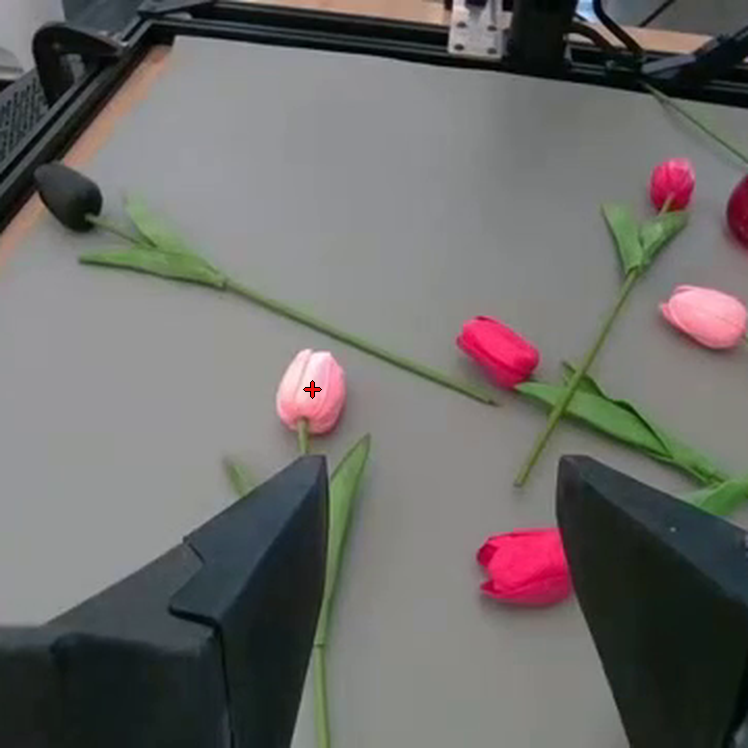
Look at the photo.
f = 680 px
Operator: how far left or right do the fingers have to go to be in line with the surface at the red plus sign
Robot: Approximately 1.9 inches to the left.
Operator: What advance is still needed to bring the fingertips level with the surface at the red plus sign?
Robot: Roughly 8.7 inches ahead of the tips.
